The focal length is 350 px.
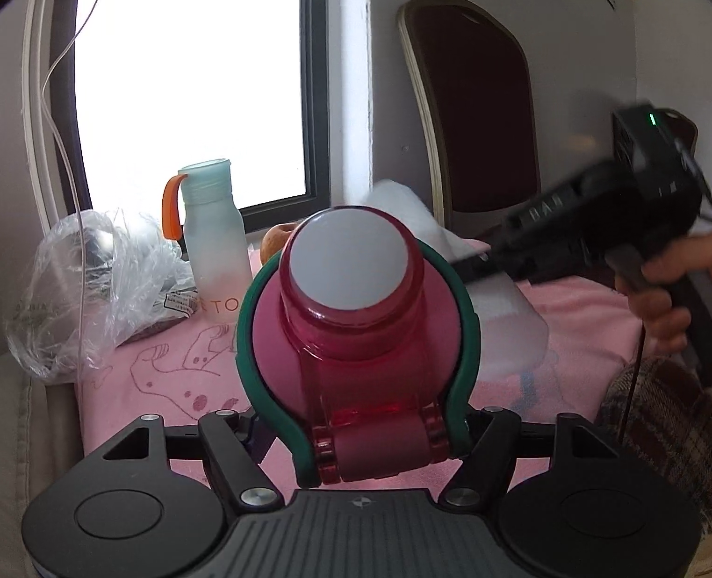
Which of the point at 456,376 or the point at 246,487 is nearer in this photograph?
the point at 246,487

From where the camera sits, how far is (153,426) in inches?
3.19

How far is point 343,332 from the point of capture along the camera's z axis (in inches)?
3.14

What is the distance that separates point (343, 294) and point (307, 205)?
600mm

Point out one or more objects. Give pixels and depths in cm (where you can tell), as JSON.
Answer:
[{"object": "frosted teal bottle", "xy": [214, 245], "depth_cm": 31.8}, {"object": "wipe", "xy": [499, 310]}, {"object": "clear plastic bag", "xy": [92, 288]}, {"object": "dark chair", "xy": [470, 114], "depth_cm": 53.4}, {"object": "pink bottle", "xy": [359, 329]}]

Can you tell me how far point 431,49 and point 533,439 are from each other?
586 mm

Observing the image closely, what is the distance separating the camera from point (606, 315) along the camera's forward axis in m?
0.344

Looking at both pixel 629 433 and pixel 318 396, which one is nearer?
pixel 318 396

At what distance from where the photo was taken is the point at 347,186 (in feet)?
2.085

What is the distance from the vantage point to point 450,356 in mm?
91

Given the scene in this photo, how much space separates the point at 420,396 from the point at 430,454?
0.016 meters

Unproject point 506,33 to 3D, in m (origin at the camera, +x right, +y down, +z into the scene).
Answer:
(0.314, -0.555, 0.541)

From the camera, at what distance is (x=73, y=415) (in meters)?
0.254

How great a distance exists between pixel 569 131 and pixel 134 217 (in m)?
1.056

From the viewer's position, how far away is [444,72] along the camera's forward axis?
48.5 cm

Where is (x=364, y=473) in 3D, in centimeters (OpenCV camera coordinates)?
(0.2, 4.8, 8.2)

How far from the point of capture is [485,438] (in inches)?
3.14

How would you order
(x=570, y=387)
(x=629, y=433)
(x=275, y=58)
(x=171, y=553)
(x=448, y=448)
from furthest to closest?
(x=275, y=58), (x=570, y=387), (x=629, y=433), (x=448, y=448), (x=171, y=553)
